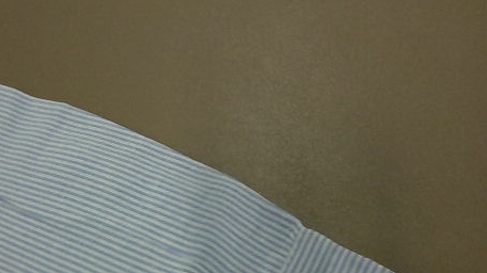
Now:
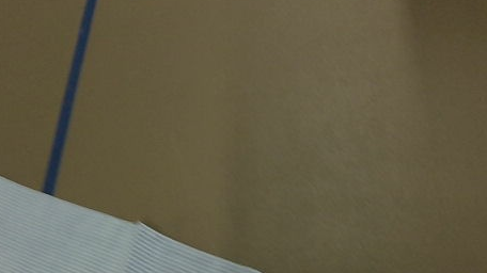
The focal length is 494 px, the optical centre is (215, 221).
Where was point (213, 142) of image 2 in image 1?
out of view
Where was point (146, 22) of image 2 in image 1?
out of view
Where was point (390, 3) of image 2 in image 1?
out of view
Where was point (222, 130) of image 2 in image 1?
out of view
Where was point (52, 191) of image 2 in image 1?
out of view
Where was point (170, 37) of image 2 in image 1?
out of view
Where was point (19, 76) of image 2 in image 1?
out of view
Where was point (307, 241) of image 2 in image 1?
[31, 44]
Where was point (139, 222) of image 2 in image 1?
out of view
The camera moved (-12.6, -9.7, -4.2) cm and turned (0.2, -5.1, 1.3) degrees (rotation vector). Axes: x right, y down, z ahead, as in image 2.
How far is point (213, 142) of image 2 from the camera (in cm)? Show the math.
Match in image 1: out of view, so can't triangulate
Estimated depth: about 33.7 cm
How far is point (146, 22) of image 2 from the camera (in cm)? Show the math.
Match in image 1: out of view, so can't triangulate
Estimated depth: about 39.5 cm
